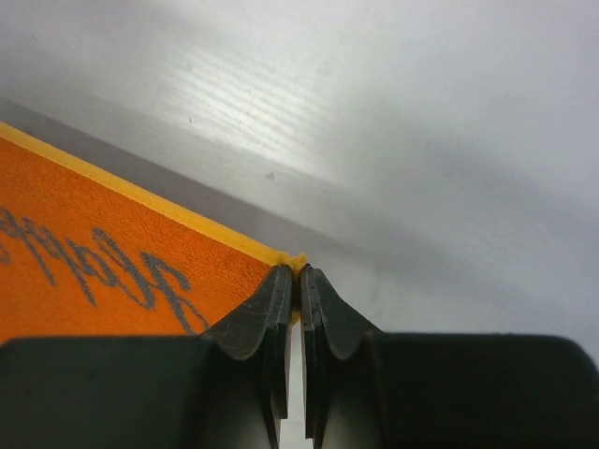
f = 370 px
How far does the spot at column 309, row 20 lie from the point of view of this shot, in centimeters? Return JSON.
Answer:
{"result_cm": 19.0}
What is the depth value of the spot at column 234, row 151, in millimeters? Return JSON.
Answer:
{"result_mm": 207}
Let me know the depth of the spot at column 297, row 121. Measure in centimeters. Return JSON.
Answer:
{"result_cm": 20.1}
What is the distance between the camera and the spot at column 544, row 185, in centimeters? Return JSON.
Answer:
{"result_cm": 19.8}
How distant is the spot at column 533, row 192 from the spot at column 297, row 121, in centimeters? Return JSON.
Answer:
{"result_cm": 13.5}
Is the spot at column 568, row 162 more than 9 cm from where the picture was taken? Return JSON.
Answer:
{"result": true}
